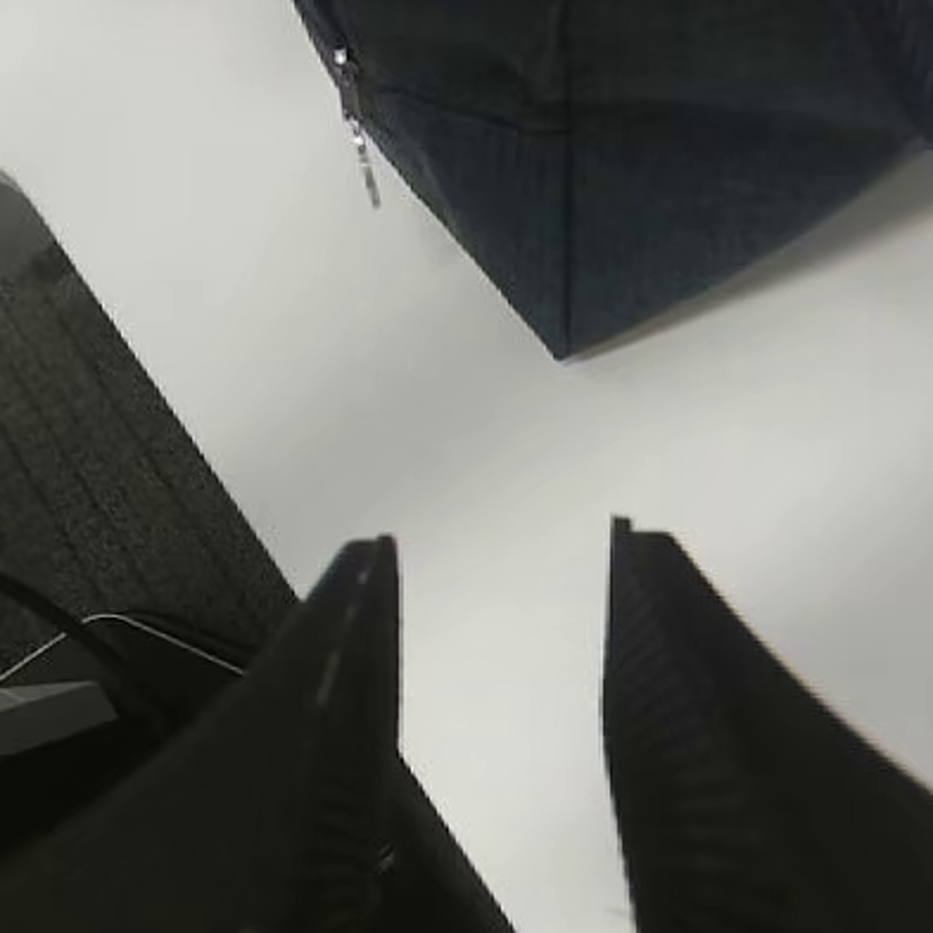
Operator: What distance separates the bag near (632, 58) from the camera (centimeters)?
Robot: I'd estimate 23.2 cm.
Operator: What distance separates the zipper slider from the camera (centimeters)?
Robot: I'd estimate 27.0 cm.
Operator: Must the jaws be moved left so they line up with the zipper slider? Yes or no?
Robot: Yes
